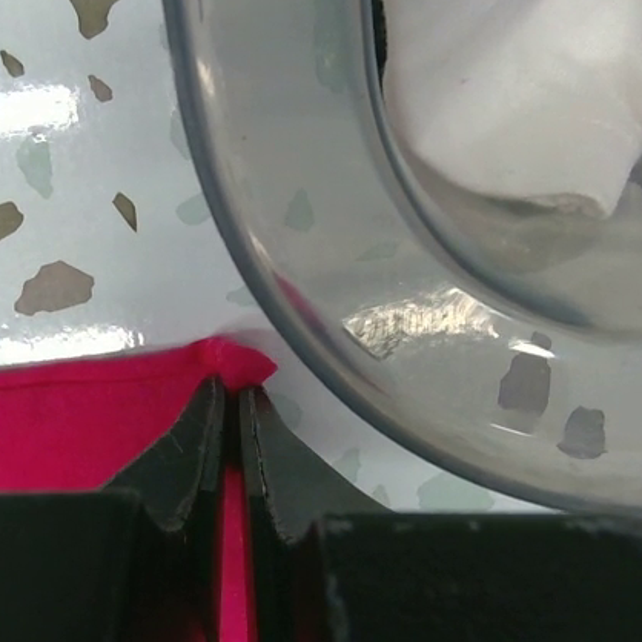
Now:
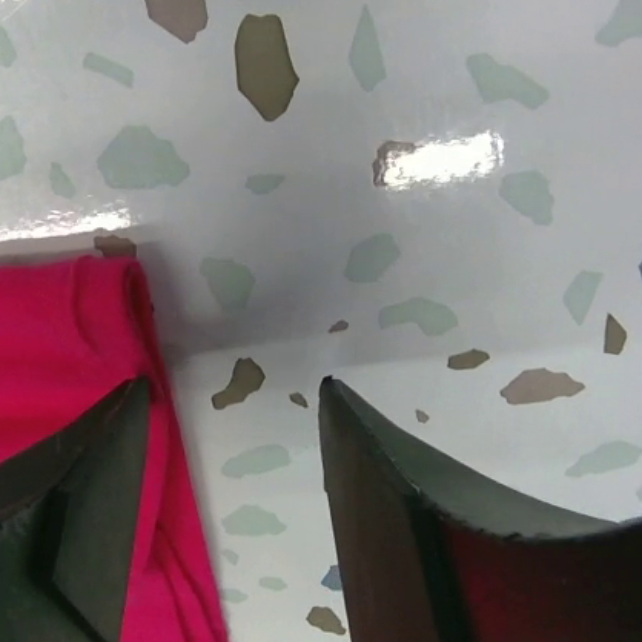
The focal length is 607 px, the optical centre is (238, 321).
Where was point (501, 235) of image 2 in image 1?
out of view
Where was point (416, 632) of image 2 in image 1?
on the gripper
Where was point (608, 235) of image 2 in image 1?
out of view
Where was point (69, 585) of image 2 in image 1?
on the gripper
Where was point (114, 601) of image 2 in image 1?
on the gripper
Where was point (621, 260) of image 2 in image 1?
out of view
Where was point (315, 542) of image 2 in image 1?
out of view
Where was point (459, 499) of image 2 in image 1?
on the gripper
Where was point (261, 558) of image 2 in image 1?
out of view
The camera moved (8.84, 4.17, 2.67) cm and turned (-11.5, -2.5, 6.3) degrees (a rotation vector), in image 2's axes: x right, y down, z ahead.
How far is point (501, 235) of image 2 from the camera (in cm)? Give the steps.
Same point in image 1: out of view, so can't triangulate
Estimated depth: about 13.9 cm
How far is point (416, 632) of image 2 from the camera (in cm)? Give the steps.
Same point in image 1: it moves with the camera, so can't triangulate
Estimated depth: about 7.0 cm
